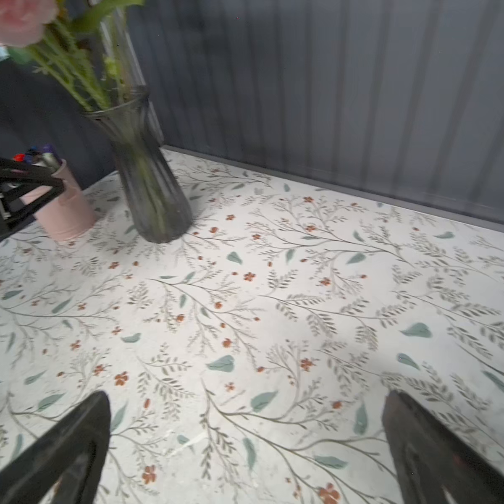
Of the pink flower at (13,22) and the vase at (153,193), how many sit further left in the photo than the vase at (153,193): none or one?

one

Moving your eyes upward from the bottom of the picture, which do you hit first: the vase at (153,193) or the pink flower at (13,22)?

the vase

If the gripper must move toward the pink flower at (13,22), should it shift right or left in this view?

left

For a time-of-flight sensor at the lens, would the vase at (153,193) or the pink flower at (13,22) return its echo later? Answer the pink flower at (13,22) or the vase at (153,193).

the vase

Tearing strips off a print of this image starting at its top, which of the pink flower at (13,22) or the vase at (153,193) is torn away first?

the pink flower

